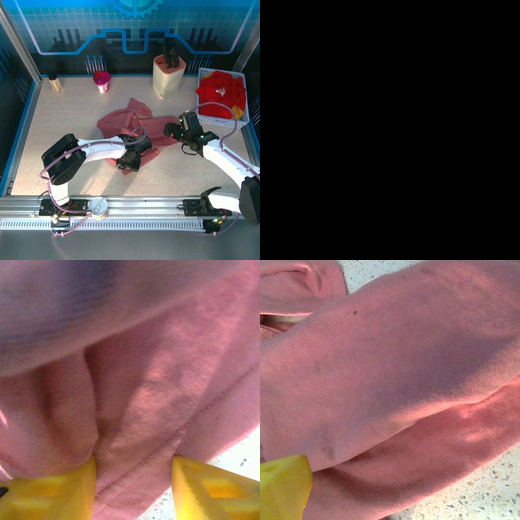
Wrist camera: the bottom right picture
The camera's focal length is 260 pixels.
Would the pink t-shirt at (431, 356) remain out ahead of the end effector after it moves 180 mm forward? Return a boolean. False
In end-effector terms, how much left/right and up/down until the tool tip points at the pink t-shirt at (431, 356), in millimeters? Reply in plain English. 2 mm right and 12 mm up, then it's aligned.
